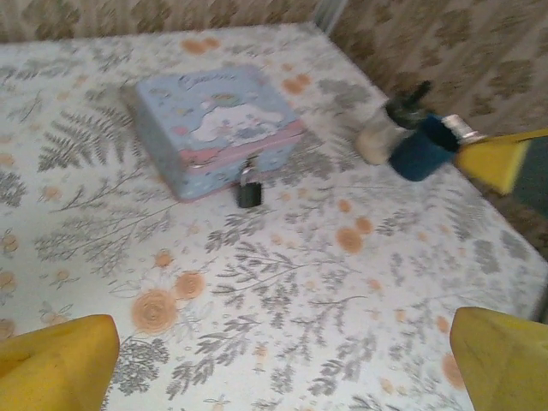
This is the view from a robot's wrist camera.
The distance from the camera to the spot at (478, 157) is 226mm.
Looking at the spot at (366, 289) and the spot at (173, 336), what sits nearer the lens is the spot at (173, 336).
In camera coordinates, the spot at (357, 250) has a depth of 451mm.
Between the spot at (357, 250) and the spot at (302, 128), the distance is 177mm.
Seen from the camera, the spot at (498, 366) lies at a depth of 74mm.
